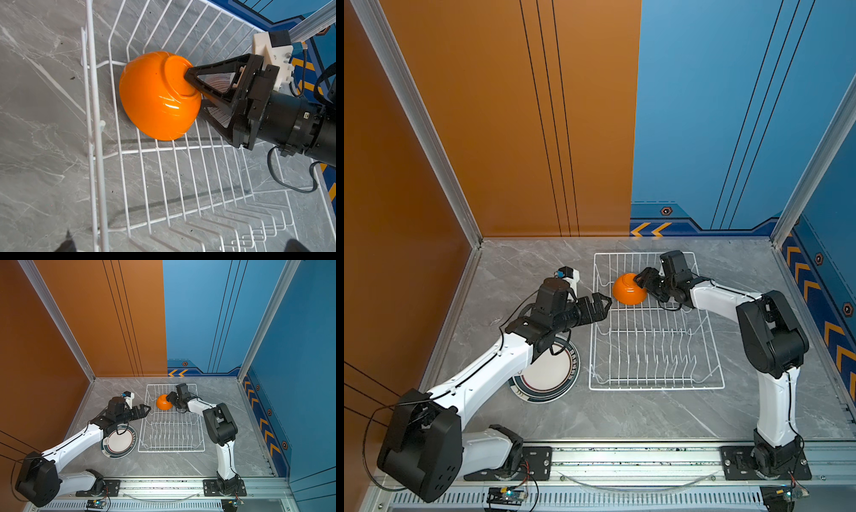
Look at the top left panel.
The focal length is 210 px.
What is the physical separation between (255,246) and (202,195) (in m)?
0.139

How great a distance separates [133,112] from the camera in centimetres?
25.6

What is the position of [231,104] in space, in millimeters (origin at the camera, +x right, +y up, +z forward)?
(67, 21, 219)

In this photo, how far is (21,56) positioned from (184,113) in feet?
0.623

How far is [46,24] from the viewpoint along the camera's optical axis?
0.900 feet

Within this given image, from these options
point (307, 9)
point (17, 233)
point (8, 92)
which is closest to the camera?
point (17, 233)

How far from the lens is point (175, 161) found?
12.38 inches

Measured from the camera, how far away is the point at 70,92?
0.866 feet

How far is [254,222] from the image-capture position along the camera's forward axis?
0.372 m

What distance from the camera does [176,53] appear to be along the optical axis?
39.3 centimetres

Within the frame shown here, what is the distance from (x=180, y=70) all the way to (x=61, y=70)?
0.468ft

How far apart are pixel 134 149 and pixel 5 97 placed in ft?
0.474

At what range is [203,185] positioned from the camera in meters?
0.331

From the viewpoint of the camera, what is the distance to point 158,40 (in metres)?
0.376

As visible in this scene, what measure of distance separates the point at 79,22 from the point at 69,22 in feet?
0.044

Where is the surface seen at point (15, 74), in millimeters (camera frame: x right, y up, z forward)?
(-161, 51, 239)

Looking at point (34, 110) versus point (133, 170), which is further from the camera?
point (133, 170)

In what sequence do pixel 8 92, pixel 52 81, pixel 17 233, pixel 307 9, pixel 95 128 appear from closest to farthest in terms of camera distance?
pixel 95 128, pixel 17 233, pixel 8 92, pixel 52 81, pixel 307 9

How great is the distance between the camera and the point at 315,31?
26.59 inches

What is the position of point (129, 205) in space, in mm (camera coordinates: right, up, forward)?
(-47, -90, 260)

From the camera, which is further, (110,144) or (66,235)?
(110,144)

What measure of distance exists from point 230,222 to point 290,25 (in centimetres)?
66.3

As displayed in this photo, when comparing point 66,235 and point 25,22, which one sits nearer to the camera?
point 66,235
